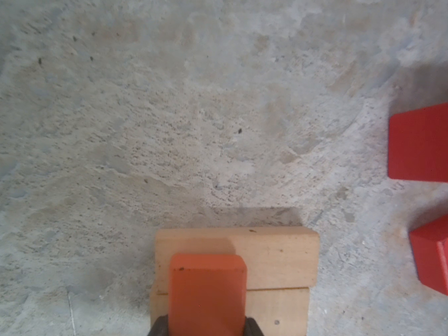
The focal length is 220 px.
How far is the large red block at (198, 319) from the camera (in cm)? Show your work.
True span ≈ 2.8 cm
Opposite edges: (168, 319), (244, 320)
Span in the image = √((244 − 168)² + (320 − 319)²) = 76 px
Depth = focal length × true span / span in the image = 220 × 2.8 / 76 = 8.1 cm
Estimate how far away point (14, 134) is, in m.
0.096
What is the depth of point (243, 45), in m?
0.100
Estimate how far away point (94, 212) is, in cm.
10.4
